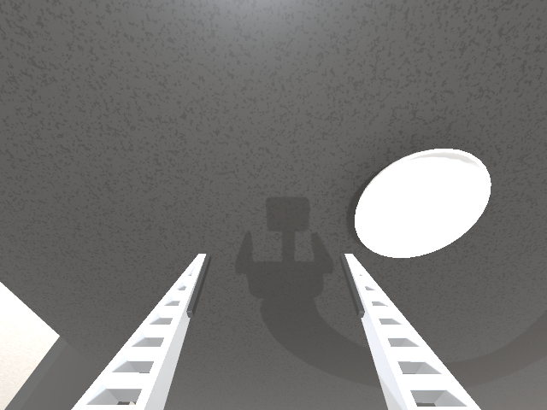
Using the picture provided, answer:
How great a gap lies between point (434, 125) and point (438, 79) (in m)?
0.041

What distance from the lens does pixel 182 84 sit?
20.2 cm

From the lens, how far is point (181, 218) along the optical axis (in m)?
0.275

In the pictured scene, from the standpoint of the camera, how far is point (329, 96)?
208 millimetres

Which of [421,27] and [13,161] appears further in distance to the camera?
[13,161]

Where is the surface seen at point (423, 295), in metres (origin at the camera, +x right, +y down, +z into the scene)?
(0.223, 0.134, 0.354)

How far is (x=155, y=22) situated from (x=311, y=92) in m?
0.131

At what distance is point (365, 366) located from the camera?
0.471 meters

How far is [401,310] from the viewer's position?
1.226 feet

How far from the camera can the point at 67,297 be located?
0.349 meters

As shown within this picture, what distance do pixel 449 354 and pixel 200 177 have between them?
0.549 meters

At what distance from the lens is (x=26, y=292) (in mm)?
342

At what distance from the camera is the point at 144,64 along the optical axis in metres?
0.194

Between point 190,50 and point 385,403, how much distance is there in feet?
2.573

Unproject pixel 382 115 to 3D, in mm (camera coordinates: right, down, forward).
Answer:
(99, -81, 217)

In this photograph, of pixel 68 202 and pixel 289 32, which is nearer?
pixel 289 32

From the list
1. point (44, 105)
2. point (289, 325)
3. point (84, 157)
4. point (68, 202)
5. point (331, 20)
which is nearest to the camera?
point (331, 20)
